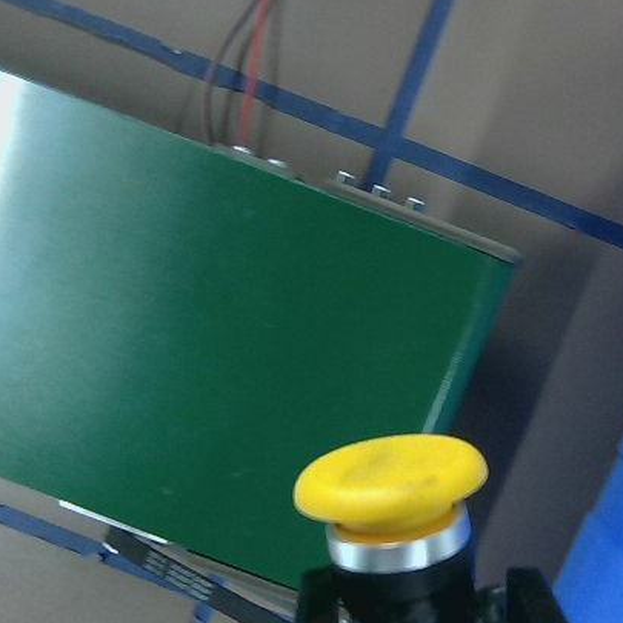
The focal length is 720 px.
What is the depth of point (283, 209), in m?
0.273
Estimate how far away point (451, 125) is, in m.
0.337
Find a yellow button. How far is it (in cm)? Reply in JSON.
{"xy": [388, 485], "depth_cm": 14.8}
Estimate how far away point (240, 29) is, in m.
0.335
